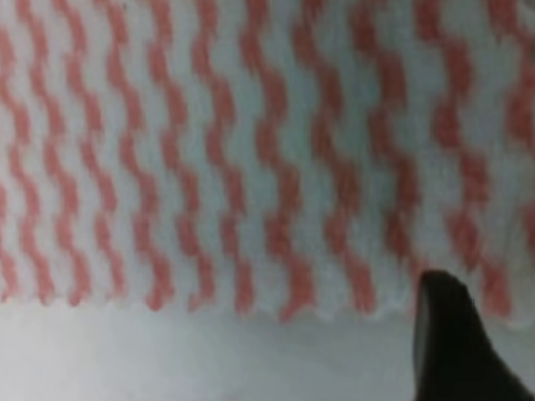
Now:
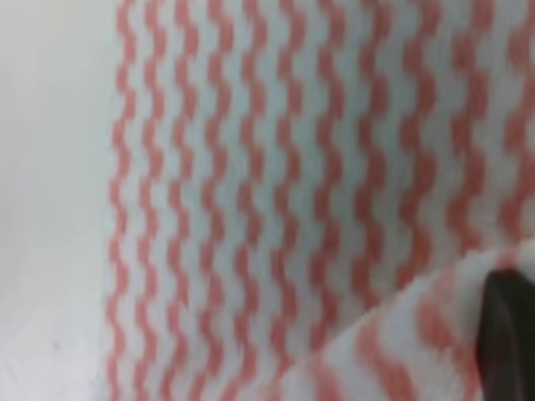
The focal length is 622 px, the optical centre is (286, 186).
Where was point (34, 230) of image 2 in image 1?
out of view
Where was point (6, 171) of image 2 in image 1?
out of view
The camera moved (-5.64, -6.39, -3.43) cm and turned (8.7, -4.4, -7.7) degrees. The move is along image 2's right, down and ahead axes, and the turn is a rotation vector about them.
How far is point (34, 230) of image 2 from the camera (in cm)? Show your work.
In image 1: out of view, so can't triangulate
Depth ≈ 26.2 cm
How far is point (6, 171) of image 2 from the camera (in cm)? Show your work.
In image 1: out of view, so can't triangulate
Depth ≈ 27.2 cm
